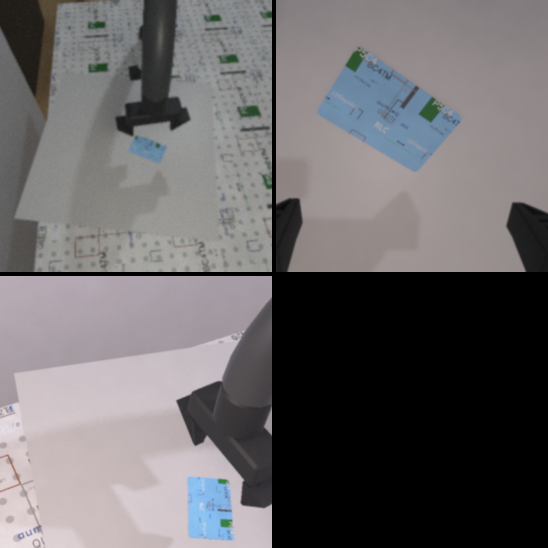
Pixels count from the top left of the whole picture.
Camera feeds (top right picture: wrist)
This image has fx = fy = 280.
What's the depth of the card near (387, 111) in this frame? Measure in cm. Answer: ~19.0 centimeters
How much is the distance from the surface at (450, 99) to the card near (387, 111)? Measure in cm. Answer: ~4.3 centimeters
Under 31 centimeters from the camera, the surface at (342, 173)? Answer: yes
